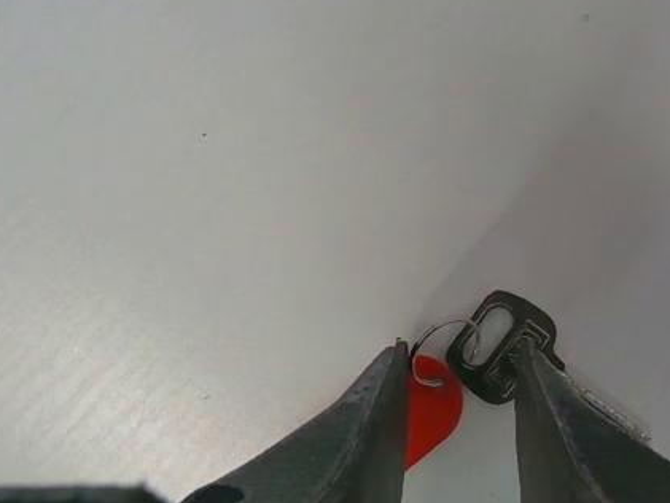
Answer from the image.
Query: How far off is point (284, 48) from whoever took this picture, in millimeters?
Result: 161 millimetres
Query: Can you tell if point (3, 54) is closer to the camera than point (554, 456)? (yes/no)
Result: no
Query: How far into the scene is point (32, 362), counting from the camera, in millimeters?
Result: 167 millimetres
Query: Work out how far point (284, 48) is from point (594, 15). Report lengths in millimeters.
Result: 71 millimetres
